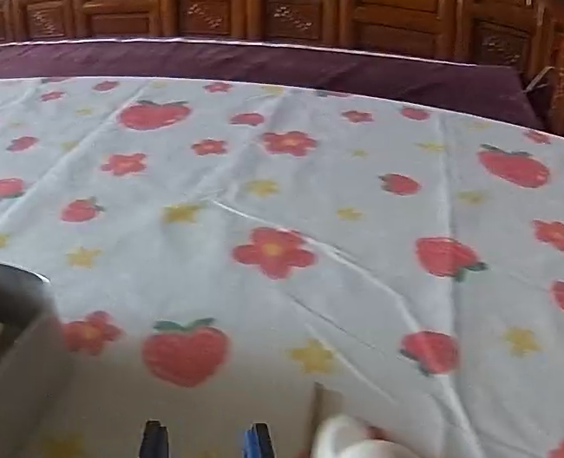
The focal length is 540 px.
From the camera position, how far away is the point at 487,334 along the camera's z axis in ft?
1.04

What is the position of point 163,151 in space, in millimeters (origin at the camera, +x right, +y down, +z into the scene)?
(-110, -75, 495)

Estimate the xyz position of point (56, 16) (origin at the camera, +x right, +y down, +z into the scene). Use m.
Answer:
(-0.602, -0.622, 1.328)

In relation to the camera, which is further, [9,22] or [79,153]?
[9,22]

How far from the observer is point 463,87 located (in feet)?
3.26

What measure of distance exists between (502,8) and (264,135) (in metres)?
0.86

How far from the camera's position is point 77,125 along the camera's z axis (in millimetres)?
554

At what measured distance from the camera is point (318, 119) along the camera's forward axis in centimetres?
56.2

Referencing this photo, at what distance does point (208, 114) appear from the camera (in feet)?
1.86

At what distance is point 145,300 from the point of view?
0.33 meters

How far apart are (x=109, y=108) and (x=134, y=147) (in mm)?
119

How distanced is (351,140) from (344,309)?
0.795ft

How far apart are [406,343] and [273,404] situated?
91 millimetres

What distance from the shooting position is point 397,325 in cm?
31.8

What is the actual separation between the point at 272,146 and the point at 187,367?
0.27 metres

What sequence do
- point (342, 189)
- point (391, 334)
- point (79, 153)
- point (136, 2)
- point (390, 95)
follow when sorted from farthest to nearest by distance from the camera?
point (136, 2)
point (390, 95)
point (79, 153)
point (342, 189)
point (391, 334)

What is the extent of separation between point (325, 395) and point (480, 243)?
7.63 inches

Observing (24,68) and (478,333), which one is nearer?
(478,333)

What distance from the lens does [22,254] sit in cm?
36.4

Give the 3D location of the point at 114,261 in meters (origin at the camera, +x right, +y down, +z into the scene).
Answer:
(-0.116, 0.021, 0.359)

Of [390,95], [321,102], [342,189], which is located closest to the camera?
[342,189]

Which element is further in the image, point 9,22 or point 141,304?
point 9,22

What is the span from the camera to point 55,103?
614 millimetres
